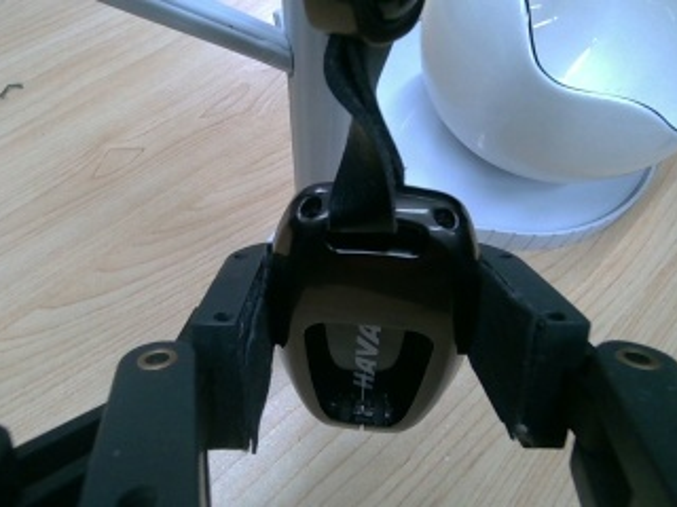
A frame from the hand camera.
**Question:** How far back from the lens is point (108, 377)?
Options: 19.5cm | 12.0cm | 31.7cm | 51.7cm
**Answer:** 19.5cm

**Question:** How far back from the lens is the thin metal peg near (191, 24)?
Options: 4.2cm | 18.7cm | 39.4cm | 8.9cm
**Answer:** 8.9cm

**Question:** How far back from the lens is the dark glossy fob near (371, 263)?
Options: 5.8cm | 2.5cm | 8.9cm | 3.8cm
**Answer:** 8.9cm

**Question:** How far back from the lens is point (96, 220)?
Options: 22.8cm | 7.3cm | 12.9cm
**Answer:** 22.8cm

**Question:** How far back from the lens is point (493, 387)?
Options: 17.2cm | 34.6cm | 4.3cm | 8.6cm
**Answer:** 8.6cm

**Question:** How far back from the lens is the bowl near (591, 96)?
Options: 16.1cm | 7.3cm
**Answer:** 16.1cm

